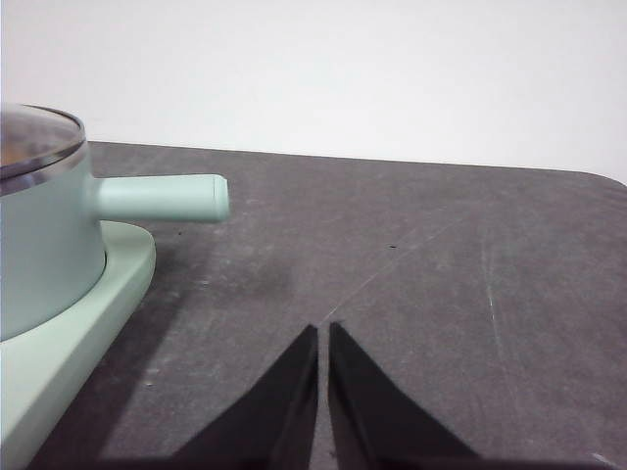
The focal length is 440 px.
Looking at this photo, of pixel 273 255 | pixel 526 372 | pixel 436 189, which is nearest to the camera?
pixel 526 372

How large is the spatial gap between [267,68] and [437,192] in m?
0.323

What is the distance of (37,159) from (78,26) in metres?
0.570

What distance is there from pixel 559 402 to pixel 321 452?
0.165 m

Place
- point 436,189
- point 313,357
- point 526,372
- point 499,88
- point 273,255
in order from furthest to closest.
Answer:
point 499,88 > point 436,189 > point 273,255 > point 526,372 > point 313,357

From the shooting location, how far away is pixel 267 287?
0.394 meters

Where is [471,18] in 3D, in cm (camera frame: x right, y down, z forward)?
(21.7, -31.1, 63.9)

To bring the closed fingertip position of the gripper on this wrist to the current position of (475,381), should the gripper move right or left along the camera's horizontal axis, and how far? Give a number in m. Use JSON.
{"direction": "right", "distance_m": 0.106}

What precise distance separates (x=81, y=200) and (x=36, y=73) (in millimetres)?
591

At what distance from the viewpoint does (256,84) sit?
699 mm

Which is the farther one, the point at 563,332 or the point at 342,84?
the point at 342,84

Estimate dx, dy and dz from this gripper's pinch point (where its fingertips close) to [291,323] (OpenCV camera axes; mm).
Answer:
(-25, 42, 228)

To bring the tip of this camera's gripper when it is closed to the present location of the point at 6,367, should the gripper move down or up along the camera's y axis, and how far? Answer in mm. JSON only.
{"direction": "down", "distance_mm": 38}

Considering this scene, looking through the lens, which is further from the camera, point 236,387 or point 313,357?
point 236,387

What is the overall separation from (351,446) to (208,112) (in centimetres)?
70.5

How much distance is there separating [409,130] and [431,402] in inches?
20.26

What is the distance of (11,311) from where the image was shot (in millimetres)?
236

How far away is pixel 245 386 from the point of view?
0.293 m

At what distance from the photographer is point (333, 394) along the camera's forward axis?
0.110 meters

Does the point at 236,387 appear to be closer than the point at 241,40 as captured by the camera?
Yes

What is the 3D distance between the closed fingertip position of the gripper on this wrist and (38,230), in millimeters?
191

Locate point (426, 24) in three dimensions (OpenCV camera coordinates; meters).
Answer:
(0.154, -0.305, 0.647)

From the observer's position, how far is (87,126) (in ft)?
2.430

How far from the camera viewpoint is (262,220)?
0.513m

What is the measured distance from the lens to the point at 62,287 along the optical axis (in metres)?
0.258

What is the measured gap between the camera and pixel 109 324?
273 millimetres

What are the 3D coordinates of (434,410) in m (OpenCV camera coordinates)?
(0.073, 0.114, 0.284)
